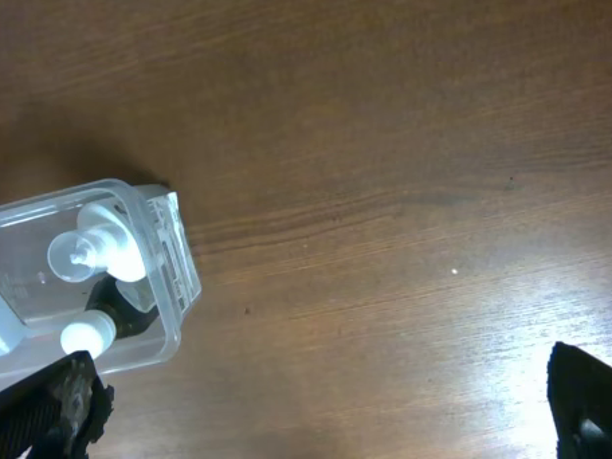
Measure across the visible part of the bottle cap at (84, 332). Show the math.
True span ≈ 2.8 cm
Edges: (73, 321), (103, 350)
Span in pixels = √((103 − 73)² + (350 − 321)²) = 42 px
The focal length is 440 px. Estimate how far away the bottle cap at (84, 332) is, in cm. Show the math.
Distance = focal length × true span / span in pixels = 440 × 2.8 / 42 = 29.3 cm
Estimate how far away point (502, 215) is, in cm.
36.8
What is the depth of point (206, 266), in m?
0.396
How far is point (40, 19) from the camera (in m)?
0.373
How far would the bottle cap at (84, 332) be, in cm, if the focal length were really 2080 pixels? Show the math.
Distance = focal length × true span / span in pixels = 2080 × 2.8 / 42 = 138.7 cm
